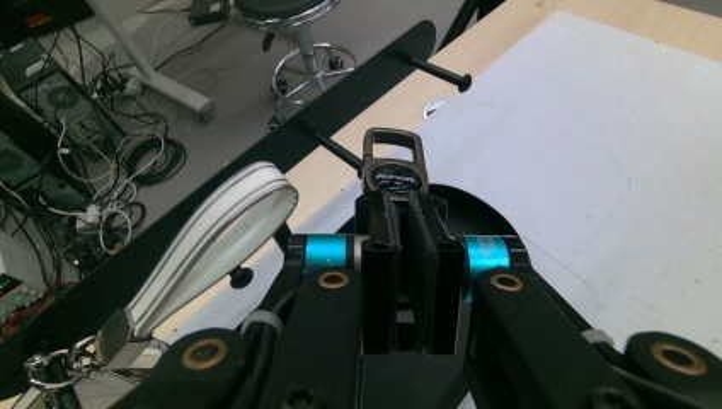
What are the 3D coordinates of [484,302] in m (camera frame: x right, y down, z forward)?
(0.023, 0.018, 0.066)

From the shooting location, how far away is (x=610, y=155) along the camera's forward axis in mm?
365

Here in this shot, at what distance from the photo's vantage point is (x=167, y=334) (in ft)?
1.060

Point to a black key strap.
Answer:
[392,171]

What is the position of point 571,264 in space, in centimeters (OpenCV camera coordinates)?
(17.8, 5.2, 30.8)

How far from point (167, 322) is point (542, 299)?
0.354 m

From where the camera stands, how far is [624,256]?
0.306 meters

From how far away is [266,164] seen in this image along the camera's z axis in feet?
0.435

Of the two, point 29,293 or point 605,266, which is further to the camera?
point 29,293

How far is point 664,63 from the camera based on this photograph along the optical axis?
1.383 ft

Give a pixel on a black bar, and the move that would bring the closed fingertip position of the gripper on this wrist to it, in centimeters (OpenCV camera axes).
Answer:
[358, 80], offset (-1.1, -6.6, 6.7)

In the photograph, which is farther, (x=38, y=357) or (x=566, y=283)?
(x=566, y=283)

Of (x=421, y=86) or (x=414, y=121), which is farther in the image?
(x=421, y=86)

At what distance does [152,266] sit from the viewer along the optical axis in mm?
147

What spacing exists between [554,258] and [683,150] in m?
0.185

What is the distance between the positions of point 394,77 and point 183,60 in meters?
1.852

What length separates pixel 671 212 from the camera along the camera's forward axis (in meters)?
0.324

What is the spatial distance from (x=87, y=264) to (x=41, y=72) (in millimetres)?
643

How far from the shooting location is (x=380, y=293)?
0.080 meters
